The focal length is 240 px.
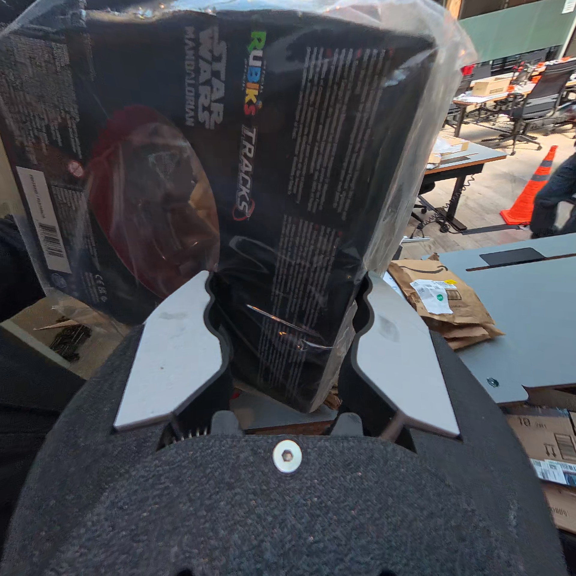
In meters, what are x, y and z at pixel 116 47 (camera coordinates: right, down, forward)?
(-0.071, -0.099, 0.100)

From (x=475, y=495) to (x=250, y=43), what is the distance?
0.14m

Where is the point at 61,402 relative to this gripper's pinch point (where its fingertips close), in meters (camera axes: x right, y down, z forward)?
(-0.338, 0.180, 0.216)

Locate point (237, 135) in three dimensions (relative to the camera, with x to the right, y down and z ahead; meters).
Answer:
(-0.020, -0.062, 0.098)

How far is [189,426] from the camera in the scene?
0.07 meters

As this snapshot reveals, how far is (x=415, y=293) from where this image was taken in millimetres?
869

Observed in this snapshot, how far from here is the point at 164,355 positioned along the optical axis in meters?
0.07

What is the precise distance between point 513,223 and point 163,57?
3505 millimetres

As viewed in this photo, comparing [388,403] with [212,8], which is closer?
[388,403]

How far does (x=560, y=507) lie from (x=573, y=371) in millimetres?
401

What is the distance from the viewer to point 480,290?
42.87 inches

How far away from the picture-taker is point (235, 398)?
35.73 inches

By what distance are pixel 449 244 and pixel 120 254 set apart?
9.826ft

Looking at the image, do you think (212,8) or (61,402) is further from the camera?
(61,402)

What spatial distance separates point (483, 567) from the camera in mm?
38

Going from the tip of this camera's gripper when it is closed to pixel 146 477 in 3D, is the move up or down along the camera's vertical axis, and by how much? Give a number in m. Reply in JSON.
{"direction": "down", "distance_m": 0.045}

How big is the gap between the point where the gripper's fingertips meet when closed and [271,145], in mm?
68

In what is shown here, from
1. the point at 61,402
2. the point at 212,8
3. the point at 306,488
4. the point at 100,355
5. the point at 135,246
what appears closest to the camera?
the point at 306,488

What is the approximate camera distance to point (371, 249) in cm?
10.1

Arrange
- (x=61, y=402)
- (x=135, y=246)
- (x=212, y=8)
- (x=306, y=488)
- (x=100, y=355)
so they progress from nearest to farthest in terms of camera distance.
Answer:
(x=306, y=488) → (x=212, y=8) → (x=135, y=246) → (x=61, y=402) → (x=100, y=355)

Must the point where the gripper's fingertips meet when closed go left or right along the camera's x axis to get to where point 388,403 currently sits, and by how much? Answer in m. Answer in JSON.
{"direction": "right", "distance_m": 0.027}

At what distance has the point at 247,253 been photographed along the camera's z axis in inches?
4.62

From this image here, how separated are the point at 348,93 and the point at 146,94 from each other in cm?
8.6

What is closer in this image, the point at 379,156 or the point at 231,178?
the point at 379,156

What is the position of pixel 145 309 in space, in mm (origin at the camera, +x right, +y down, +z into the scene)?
(-94, 14, 159)

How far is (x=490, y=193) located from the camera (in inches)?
124.13

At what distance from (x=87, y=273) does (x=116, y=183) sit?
0.07 meters
